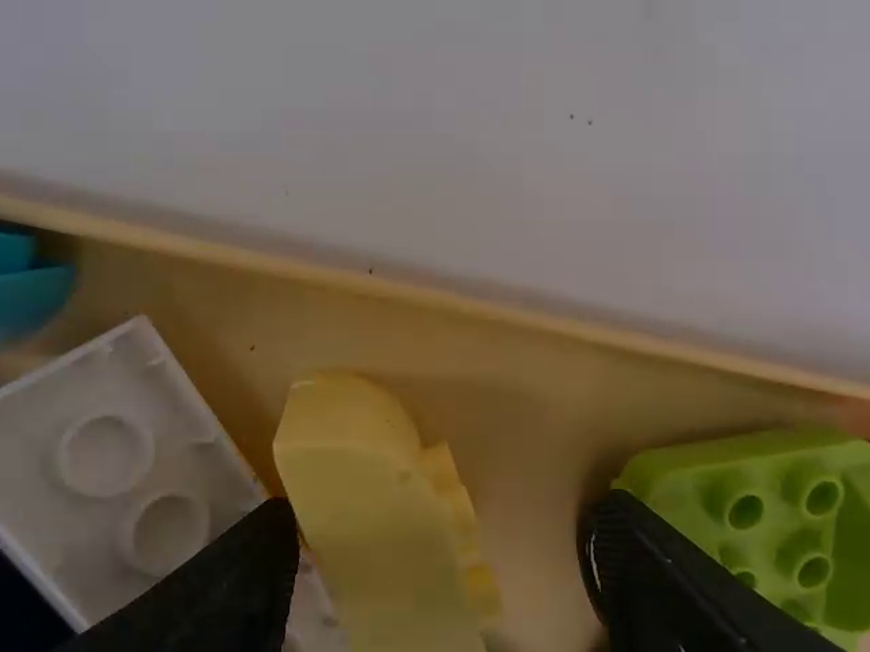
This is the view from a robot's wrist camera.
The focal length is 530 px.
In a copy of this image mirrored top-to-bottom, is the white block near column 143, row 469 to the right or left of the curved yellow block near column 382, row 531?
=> left
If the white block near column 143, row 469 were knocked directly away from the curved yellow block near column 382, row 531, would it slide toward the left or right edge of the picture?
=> left
